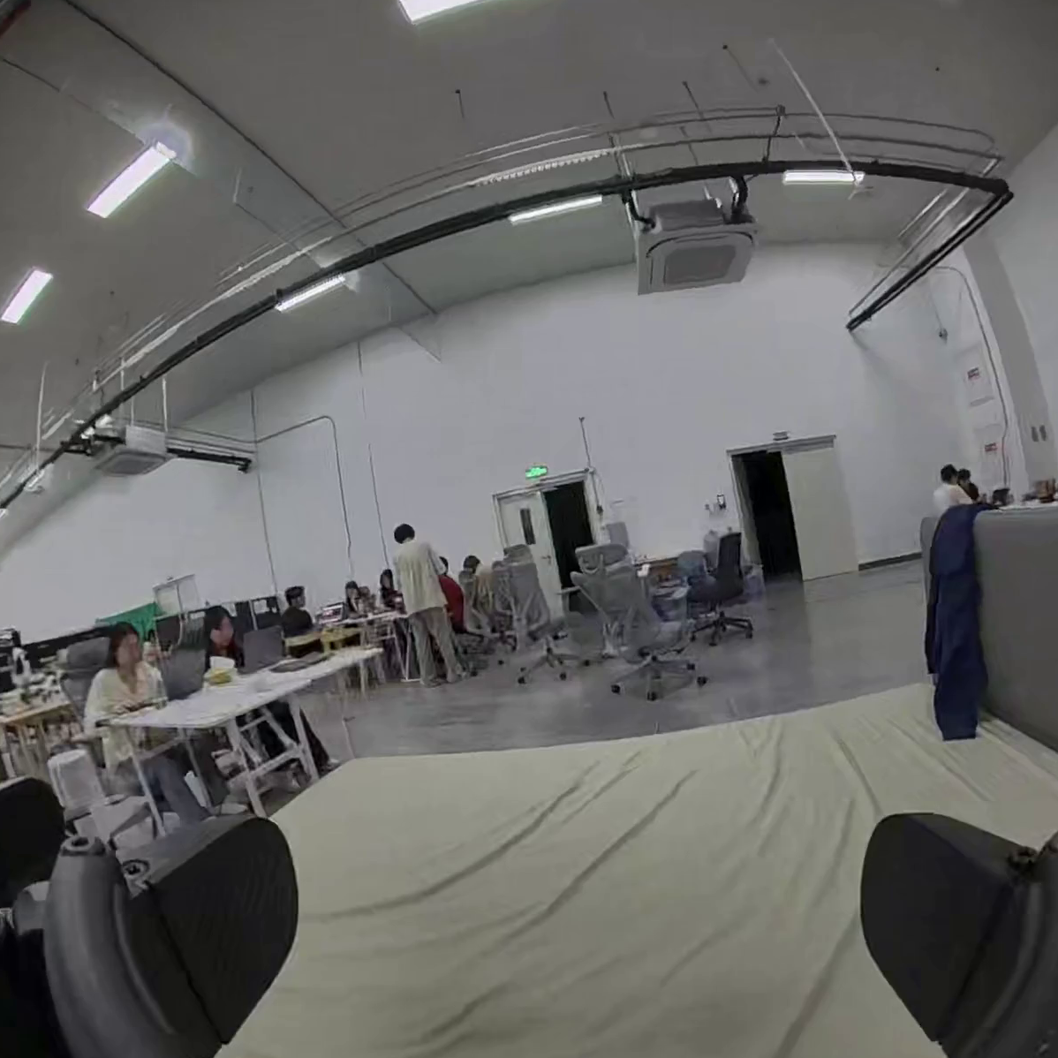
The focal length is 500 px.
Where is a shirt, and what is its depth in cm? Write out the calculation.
Position in the image: (414, 558)
Endpoints: (410, 539), (425, 609)
Apparent size = √((425 − 410)² + (609 − 539)²) = 72 px
Actual size ≈ 73.3 cm
Distance from the camera = focal length × actual size / apparent size = 500 × 73.3 / 72 = 509.0 cm
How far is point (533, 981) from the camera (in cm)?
56.6
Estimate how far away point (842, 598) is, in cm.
535.7
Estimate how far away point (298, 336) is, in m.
6.79
